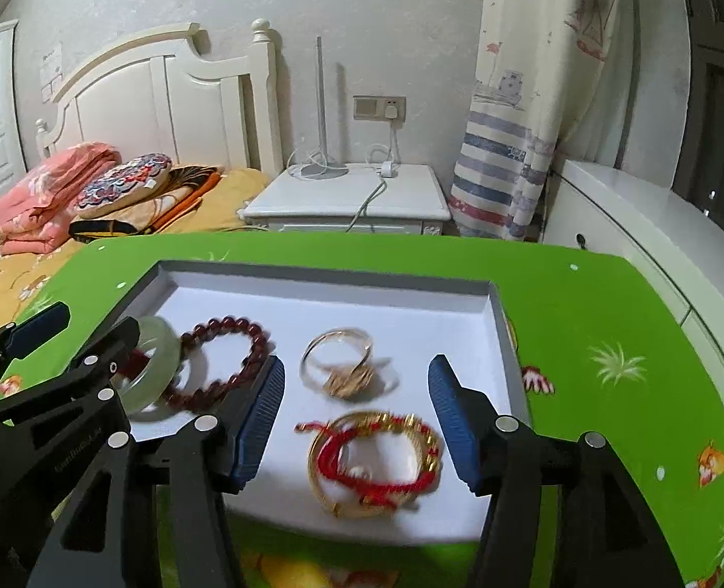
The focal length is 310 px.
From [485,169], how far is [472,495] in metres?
0.740

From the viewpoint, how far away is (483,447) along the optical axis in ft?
0.228

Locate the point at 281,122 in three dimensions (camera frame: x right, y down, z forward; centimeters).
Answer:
(-28.1, -60.4, 95.8)

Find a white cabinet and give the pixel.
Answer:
(633, 236)

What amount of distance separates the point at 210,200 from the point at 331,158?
44.8cm

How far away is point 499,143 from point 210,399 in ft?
2.522

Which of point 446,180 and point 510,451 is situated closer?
point 510,451

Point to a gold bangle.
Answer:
(314,477)

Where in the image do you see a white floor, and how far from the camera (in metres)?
(333, 276), 0.232 metres

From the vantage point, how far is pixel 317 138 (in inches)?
38.99

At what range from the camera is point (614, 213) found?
33.8cm

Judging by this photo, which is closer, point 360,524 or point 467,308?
point 360,524

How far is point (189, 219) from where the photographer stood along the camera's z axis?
77.5 cm

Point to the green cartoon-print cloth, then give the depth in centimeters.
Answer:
(607, 337), 20.6 centimeters

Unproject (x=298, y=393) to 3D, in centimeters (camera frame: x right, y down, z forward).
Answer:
(-3.8, 6.0, 18.1)

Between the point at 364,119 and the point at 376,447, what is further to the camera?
the point at 364,119

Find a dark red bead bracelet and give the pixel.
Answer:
[231, 329]

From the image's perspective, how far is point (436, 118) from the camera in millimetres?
912

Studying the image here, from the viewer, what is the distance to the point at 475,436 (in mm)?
72

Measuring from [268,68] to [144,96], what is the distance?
0.569m

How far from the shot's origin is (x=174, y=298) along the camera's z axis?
9.83 inches

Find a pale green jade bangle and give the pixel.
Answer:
(155, 359)

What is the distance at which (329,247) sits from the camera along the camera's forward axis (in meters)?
0.311
